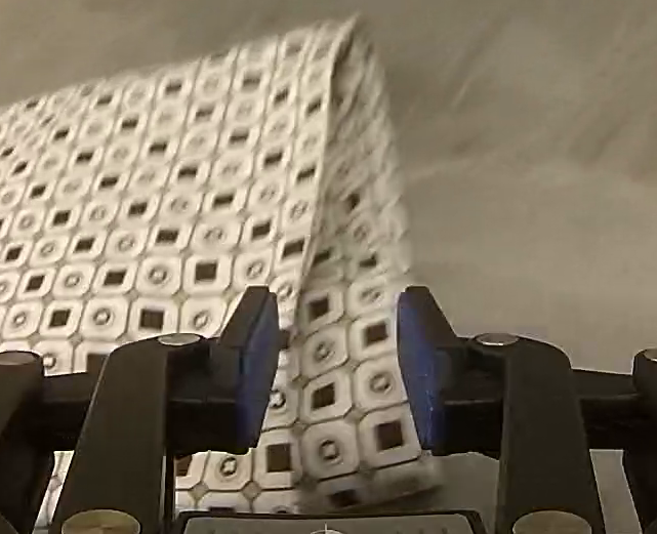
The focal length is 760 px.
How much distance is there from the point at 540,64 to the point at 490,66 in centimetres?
2.0

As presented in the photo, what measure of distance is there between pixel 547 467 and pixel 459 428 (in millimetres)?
23

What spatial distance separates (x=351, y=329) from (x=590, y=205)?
0.320 feet

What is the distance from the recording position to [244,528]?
0.066 m

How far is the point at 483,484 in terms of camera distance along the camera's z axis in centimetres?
15.6

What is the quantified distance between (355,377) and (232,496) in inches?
1.47

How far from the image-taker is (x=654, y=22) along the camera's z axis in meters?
0.269

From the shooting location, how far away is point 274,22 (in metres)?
0.345

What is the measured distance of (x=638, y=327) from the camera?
0.198 meters

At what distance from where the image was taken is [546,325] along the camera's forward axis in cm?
20.8

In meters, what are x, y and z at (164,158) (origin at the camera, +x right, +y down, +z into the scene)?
(-0.048, -0.031, 0.219)

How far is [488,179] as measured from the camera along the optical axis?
24.7cm

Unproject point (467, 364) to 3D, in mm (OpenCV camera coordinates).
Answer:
(18, 13, 101)

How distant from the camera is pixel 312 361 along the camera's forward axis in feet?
0.562

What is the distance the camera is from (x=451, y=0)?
1.038 feet

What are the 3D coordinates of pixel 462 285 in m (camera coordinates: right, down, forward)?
(0.039, 0.006, 0.225)

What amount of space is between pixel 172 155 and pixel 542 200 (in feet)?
0.375

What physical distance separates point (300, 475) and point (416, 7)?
23.0 cm
